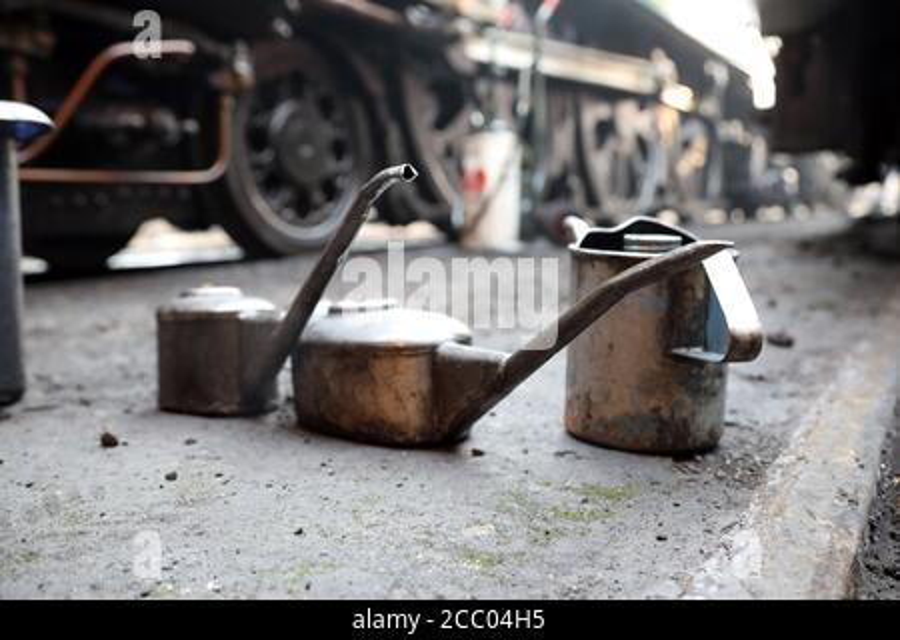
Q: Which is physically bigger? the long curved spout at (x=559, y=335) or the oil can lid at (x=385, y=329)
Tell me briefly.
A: I'd go with the long curved spout.
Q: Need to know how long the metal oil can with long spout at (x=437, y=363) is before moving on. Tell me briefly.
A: around 357 millimetres
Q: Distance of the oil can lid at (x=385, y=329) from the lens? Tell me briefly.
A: Looks like 1029 millimetres.
